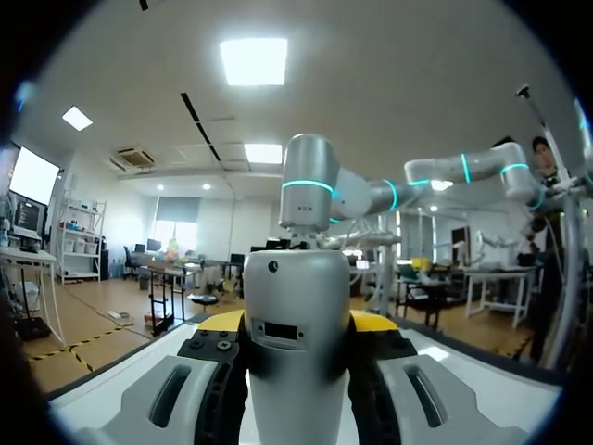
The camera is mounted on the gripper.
Query: When you look at this picture and think about how far things are from the camera, which would you say is nearer, pixel <133, 201> or pixel <198, 142>?
a. pixel <198, 142>
b. pixel <133, 201>
Result: a. pixel <198, 142>
Query: What is the depth value of pixel <447, 253>?
a. 14 feet
b. 10 feet
Result: a. 14 feet
Query: Compute the depth of pixel <163, 174> in camera coordinates.
a. 5 feet
b. 11 feet
Result: b. 11 feet
Query: Straight-line distance, pixel <276, 195> to pixel <163, 174>?
a. 4 feet
b. 9 feet
c. 14 feet
d. 6 feet
Result: b. 9 feet
Query: Okay, pixel <340, 119> versus pixel <276, 195>: which one's closer to the camera?
a. pixel <276, 195>
b. pixel <340, 119>
Result: b. pixel <340, 119>
